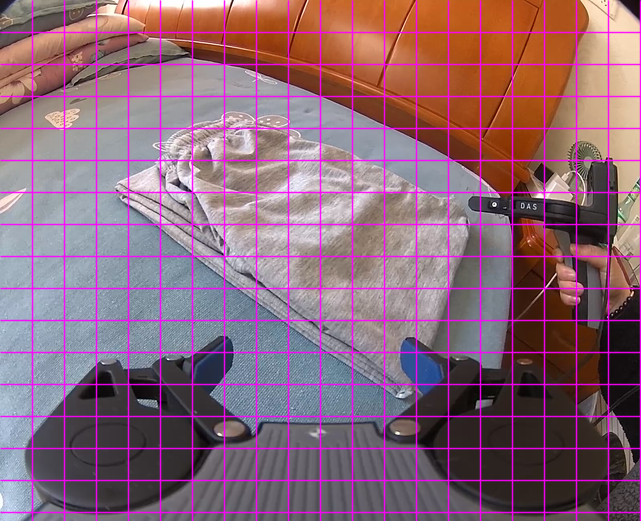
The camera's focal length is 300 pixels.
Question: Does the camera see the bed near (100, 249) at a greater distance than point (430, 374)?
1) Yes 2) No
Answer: 1

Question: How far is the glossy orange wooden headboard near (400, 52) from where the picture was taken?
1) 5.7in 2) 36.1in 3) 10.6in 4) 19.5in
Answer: 4

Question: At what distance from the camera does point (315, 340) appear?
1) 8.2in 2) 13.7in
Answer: 1

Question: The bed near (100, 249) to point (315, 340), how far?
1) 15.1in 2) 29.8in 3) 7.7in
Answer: 3

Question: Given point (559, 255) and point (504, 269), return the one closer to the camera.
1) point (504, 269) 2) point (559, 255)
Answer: 2

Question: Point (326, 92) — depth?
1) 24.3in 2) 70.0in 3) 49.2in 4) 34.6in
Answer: 1

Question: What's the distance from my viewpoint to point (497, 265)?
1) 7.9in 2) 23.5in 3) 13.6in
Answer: 3

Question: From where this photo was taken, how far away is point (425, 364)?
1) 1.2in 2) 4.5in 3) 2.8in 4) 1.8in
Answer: 2

